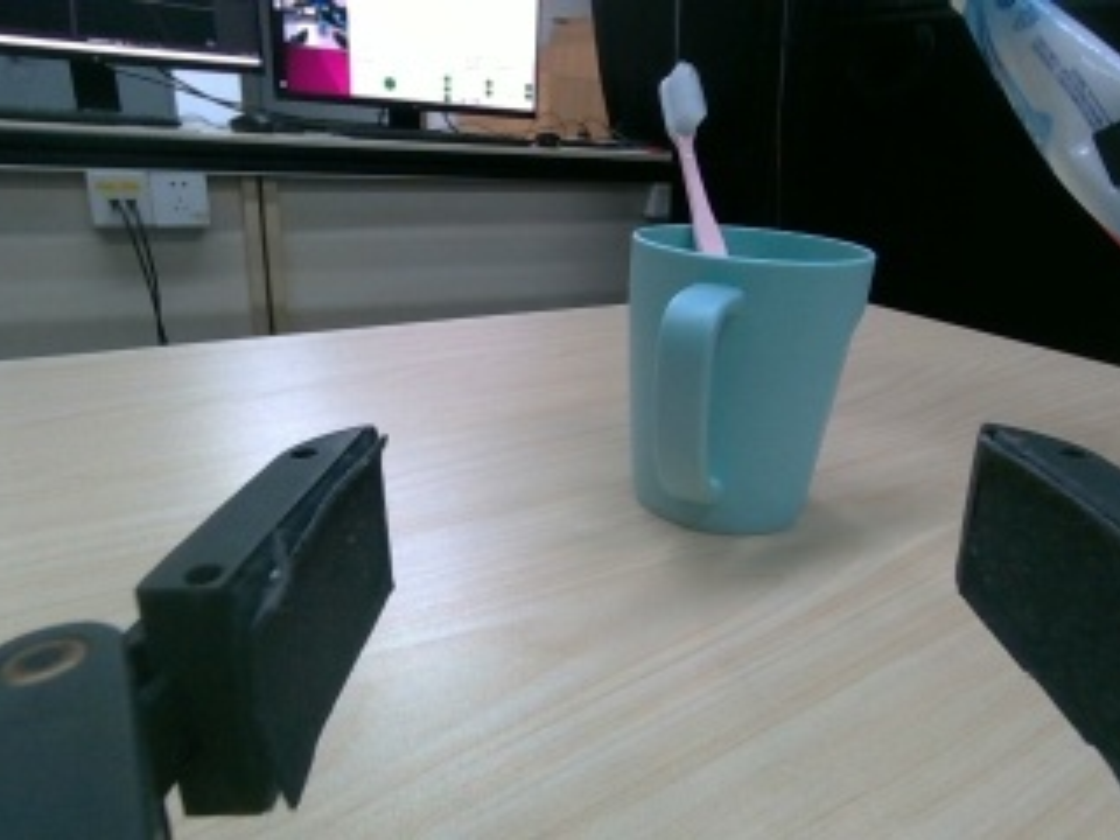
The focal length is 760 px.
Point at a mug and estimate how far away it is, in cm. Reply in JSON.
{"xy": [743, 320], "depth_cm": 23.8}
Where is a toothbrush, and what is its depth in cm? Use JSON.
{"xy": [684, 103], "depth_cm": 30.8}
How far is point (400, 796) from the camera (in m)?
0.162
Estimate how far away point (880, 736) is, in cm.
18.6
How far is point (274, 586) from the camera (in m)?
0.068
